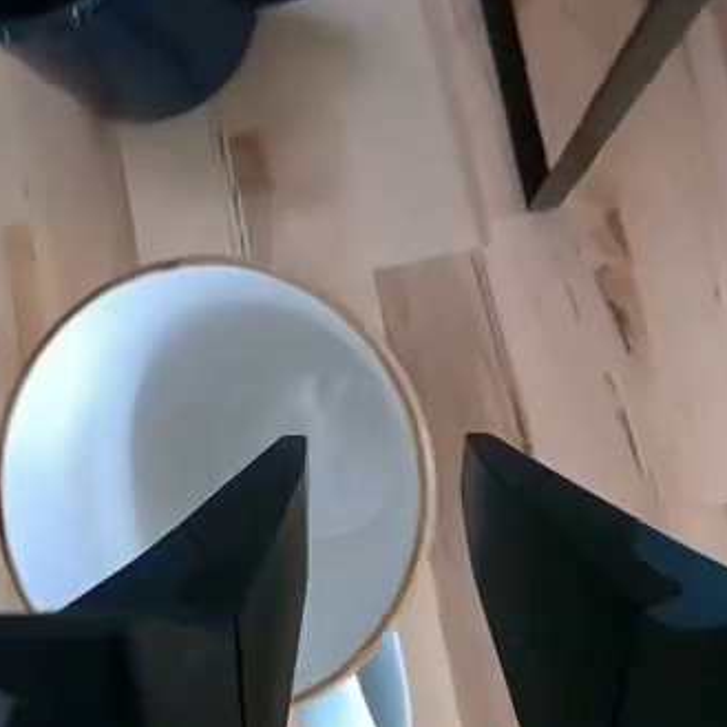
<question>L/R offset to the black mug @ (127, 16) from the tips (centimetres)? Spell it out.</question>
<answer>Left seven centimetres.</answer>
<question>How far in the gripper's pointing direction does the black mug @ (127, 16) lie beyond the fingertips (centimetres)? Spell it out.</question>
<answer>Thirteen centimetres.</answer>
<question>State the up/down offset of the black mug @ (127, 16) from the gripper's pointing line in the tool frame. Use centimetres. Spell it out.</question>
<answer>Up seven centimetres.</answer>
